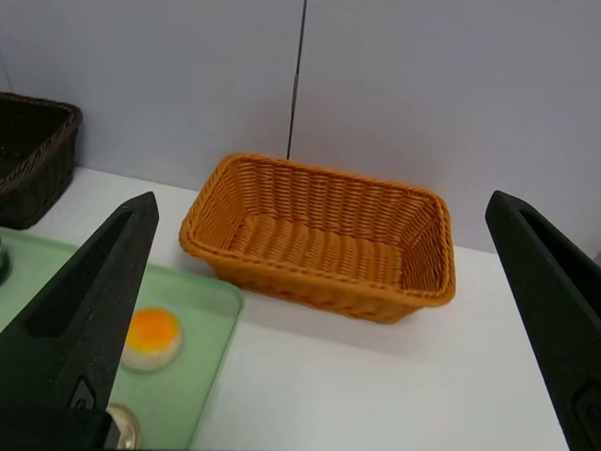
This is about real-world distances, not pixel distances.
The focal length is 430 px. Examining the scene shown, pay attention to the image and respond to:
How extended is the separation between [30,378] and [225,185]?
0.482 m

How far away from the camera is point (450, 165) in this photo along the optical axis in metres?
0.544

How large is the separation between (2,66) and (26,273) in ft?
0.952

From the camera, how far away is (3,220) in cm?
51.4

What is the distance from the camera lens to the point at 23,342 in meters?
0.074

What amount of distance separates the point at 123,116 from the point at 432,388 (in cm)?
50.8

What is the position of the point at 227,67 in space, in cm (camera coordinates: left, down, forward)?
(8.6, -18.5, 50.6)

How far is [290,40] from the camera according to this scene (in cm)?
47.2

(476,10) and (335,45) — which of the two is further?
(335,45)

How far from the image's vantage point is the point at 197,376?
0.420 metres

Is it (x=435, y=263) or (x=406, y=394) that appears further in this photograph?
(x=435, y=263)

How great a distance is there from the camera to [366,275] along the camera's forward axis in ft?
1.772

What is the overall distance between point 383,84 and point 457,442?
37.3cm

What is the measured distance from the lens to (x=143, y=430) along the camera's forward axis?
0.375 meters

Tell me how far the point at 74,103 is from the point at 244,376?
435 millimetres

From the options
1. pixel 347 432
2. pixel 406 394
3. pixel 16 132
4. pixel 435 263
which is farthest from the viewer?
pixel 16 132

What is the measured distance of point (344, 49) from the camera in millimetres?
469

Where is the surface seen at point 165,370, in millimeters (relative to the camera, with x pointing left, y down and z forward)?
(134, 144, 421)

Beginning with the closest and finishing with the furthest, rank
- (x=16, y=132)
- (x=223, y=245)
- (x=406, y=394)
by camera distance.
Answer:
(x=406, y=394) < (x=223, y=245) < (x=16, y=132)

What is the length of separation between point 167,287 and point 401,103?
0.342m

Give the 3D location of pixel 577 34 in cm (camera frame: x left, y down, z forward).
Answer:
(-26.5, -18.4, 42.4)

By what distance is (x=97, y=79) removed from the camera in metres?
0.548
